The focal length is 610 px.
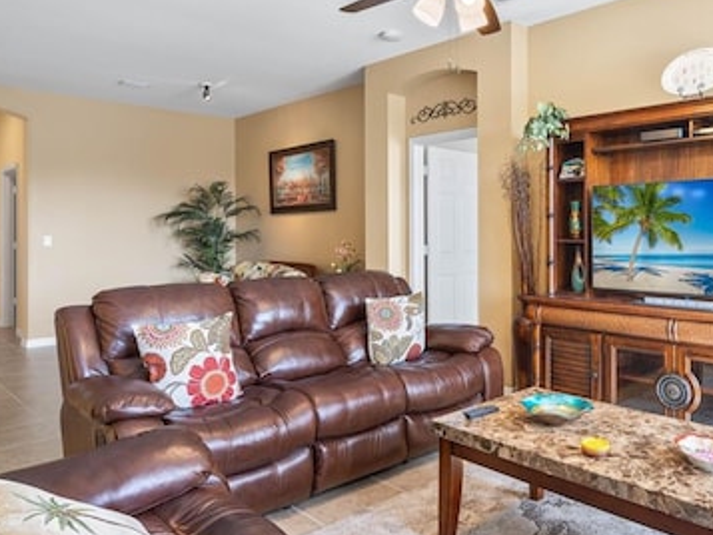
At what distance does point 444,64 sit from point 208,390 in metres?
3.18

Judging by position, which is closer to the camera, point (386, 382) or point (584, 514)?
point (584, 514)

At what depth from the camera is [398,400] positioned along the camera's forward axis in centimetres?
308

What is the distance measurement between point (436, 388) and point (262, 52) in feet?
11.4

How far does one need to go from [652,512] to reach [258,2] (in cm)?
382

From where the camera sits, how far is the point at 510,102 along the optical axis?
4.28 m

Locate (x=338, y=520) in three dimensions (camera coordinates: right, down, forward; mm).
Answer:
(-56, 1078, 2731)

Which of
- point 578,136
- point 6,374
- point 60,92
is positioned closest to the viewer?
point 578,136

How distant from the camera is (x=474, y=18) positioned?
8.37 ft

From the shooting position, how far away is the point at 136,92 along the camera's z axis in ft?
23.2

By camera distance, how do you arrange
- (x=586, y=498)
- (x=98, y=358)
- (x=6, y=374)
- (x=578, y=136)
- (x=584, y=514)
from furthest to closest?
(x=6, y=374)
(x=578, y=136)
(x=98, y=358)
(x=584, y=514)
(x=586, y=498)

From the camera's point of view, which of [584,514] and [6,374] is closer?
[584,514]

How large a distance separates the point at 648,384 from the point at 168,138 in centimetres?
654

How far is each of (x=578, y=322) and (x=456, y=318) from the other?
2.46 m

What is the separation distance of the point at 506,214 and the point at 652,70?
138cm

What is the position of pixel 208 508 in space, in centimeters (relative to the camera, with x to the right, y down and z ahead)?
(-39, 66, 184)

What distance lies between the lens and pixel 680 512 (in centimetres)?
159

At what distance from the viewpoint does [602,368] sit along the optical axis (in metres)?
3.40

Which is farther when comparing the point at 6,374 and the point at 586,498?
the point at 6,374

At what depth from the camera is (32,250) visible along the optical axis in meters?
7.28

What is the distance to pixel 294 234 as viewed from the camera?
743 centimetres

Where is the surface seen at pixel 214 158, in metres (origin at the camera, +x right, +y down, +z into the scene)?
(-1.76, -1.42, 8.35)

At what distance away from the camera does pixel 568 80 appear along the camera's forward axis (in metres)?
4.09
